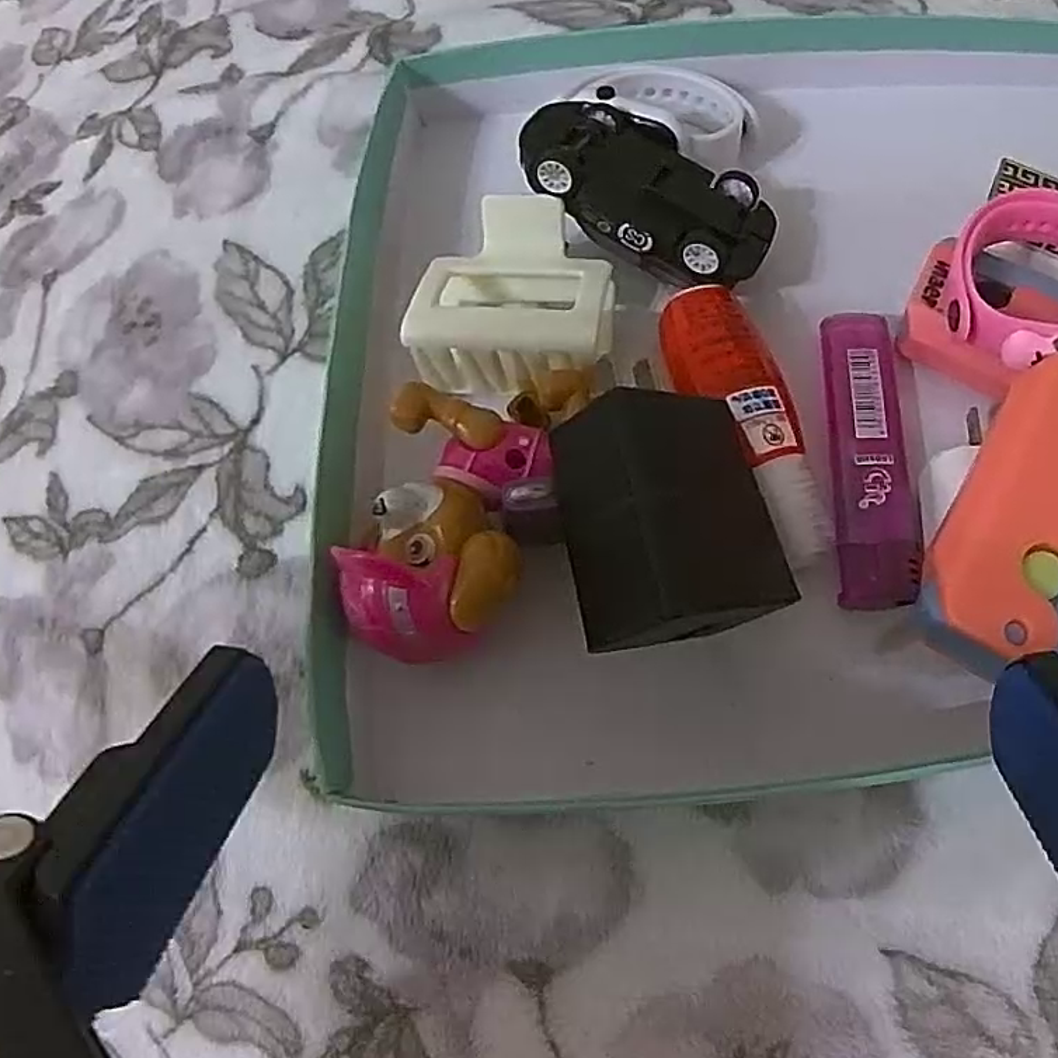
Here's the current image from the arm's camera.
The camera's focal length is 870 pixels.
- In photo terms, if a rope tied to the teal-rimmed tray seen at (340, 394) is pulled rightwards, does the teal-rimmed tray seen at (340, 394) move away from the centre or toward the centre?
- toward the centre
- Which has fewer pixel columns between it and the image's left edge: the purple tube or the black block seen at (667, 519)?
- the black block
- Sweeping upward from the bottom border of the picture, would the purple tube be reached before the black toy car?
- yes
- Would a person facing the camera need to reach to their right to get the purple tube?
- no
